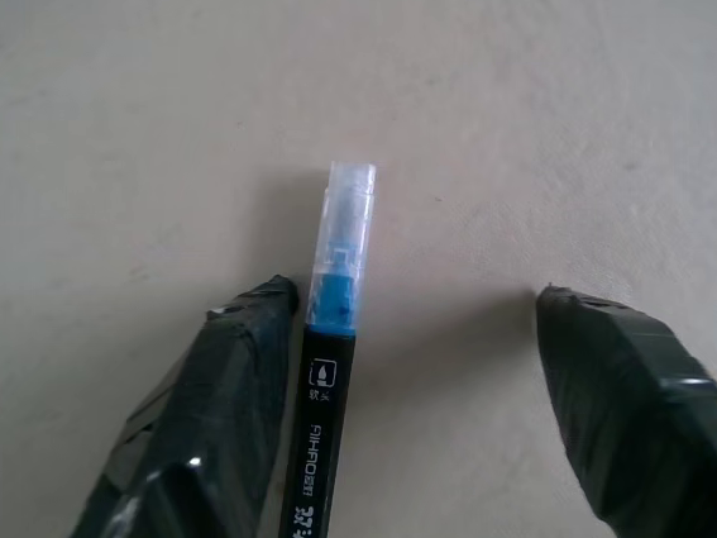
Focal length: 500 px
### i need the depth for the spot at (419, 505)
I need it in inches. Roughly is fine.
4 inches

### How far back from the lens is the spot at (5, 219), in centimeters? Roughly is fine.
10 centimeters

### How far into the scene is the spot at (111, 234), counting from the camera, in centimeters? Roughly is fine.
10 centimeters

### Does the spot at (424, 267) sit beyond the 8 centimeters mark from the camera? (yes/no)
yes

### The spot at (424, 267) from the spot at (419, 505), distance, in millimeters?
48 millimeters

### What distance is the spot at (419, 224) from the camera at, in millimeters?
104 millimeters

